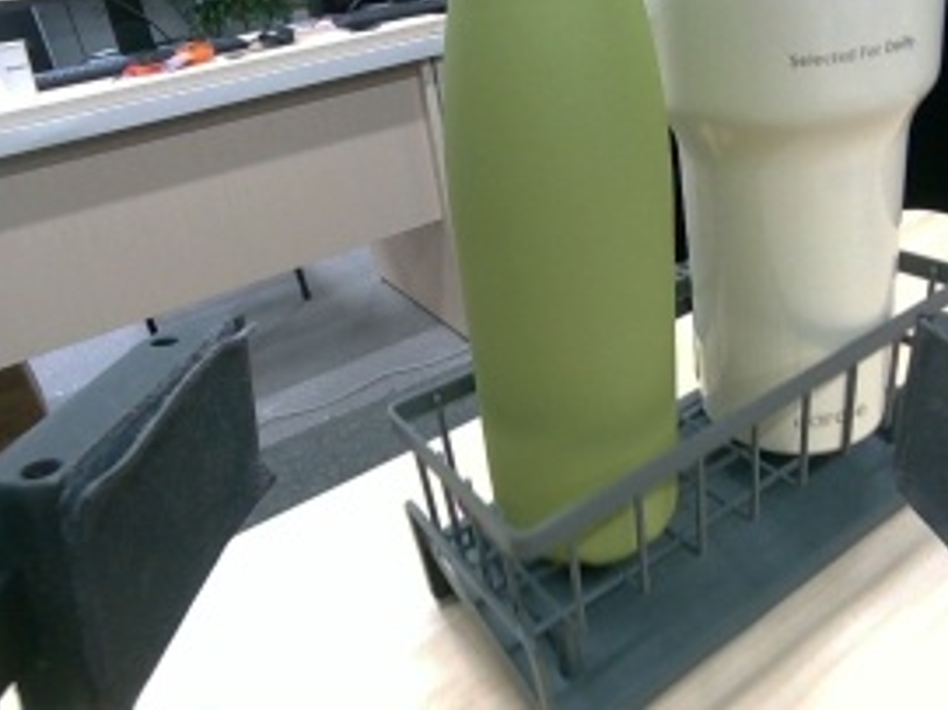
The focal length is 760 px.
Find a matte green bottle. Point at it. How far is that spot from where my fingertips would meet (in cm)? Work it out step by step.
Where the fingertips would meet: pixel (578, 341), depth ~ 11.4 cm
Matte green bottle: pixel (557, 127), depth ~ 19.5 cm
Ahead = object depth - fingertip depth = 19.5 - 11.4 = 8.1 cm
Right of the fingertips ~ 0.2 cm
Down from the fingertips ~ -4.9 cm
Total distance = sqrt(ahead**2 + right**2 + down**2) = sqrt(8.1**2 + 0.2**2 + (-4.9)**2) = 9.5 cm
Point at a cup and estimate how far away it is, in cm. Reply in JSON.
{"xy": [1, 57], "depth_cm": 125.3}
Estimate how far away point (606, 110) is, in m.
0.20
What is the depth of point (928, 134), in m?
1.27
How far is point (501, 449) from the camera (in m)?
0.24
